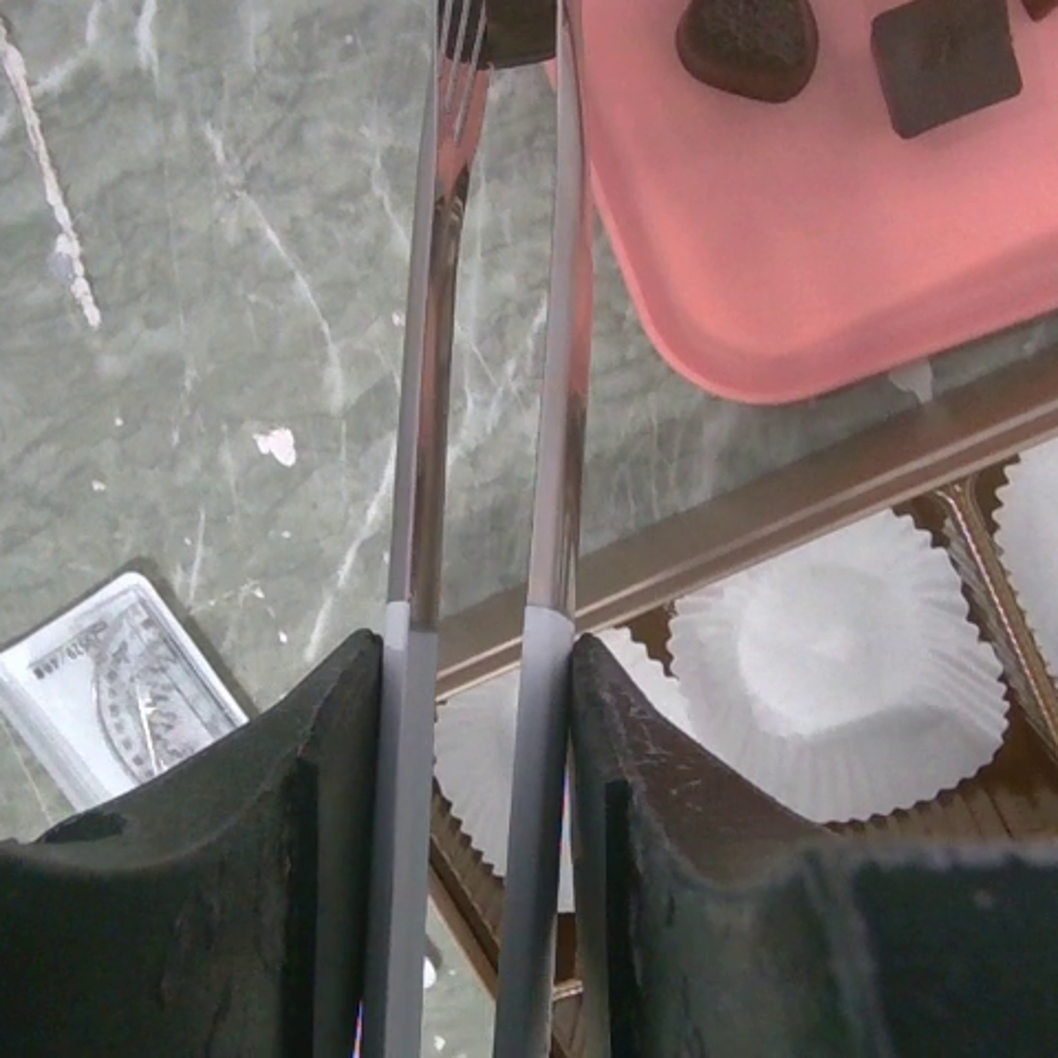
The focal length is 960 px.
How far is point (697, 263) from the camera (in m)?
0.24
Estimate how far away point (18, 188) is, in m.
0.27
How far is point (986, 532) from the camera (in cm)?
20.8
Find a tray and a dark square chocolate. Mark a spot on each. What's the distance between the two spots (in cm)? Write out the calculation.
Tray: at (829, 247), depth ≈ 23.7 cm
Dark square chocolate: at (933, 78), depth ≈ 20.7 cm
Gap across the image ≈ 3.2 cm
Depth gap = 23.7 - 20.7 = 3.0 cm
Total distance = √(gap across the image² + depth gap²) = √(3.2² + 3.0²) = 4.4 cm
